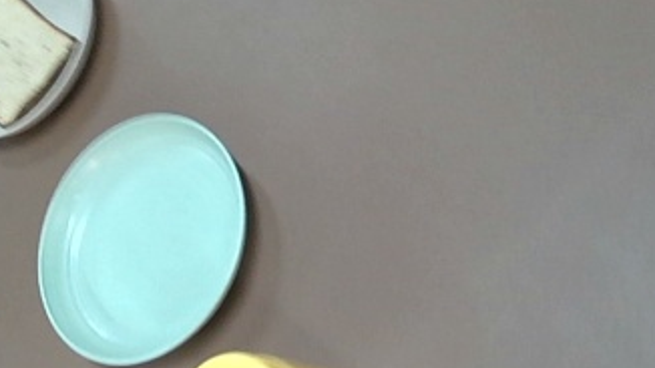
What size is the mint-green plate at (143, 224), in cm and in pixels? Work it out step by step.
Real size ≈ 20.0 cm
Opposite edges: (101, 363), (183, 117)
Apparent size = √((183 − 101)² + (363 − 117)²) = 259 px
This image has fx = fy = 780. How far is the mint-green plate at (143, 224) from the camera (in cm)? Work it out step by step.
Distance = focal length × real size / apparent size = 780 × 20.0 / 259 = 60.2 cm
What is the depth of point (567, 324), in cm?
44.4
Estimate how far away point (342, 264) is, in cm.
52.9
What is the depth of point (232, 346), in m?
0.557
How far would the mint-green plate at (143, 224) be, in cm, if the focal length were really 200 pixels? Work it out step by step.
Distance = focal length × real size / apparent size = 200 × 20.0 / 259 = 15.4 cm
